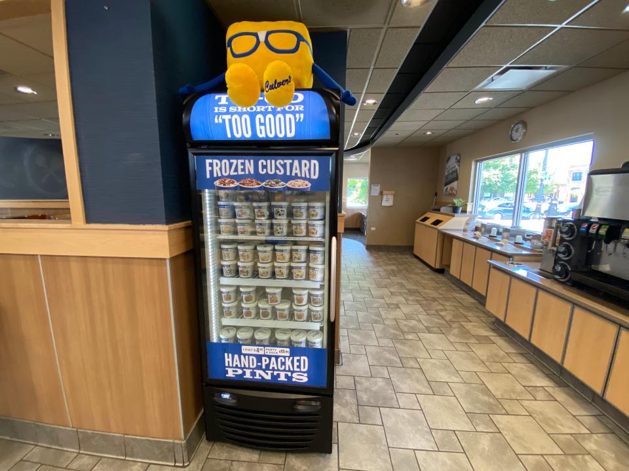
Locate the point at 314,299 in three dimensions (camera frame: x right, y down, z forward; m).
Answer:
(0.00, 0.40, 1.58)

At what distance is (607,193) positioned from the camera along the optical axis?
1.88 meters

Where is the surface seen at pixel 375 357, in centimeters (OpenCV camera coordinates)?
(59, 119, 243)

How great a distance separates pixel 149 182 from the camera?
1.26 meters

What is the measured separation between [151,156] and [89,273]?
0.74 m

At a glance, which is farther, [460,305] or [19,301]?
[460,305]

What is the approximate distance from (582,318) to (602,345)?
0.21 m

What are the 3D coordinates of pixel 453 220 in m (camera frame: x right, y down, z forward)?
(2.74, -0.29, 4.93)

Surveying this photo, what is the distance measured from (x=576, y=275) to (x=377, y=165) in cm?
531

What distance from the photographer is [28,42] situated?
2.16m

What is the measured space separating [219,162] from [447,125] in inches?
187

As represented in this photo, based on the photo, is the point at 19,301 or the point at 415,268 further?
the point at 415,268

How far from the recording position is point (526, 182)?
3.95 metres

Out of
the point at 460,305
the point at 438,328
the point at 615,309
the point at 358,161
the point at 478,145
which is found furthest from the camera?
the point at 358,161

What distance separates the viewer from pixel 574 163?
3.07m

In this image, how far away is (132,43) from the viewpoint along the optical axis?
1.17 meters

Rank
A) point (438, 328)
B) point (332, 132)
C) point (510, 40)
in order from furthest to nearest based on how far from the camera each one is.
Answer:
point (438, 328), point (510, 40), point (332, 132)

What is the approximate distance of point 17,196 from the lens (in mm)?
3178

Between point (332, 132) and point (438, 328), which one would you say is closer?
point (332, 132)

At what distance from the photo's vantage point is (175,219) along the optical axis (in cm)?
136

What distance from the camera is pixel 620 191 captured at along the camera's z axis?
1787mm

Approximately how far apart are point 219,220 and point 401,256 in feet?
18.6

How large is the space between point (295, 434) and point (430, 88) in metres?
3.67
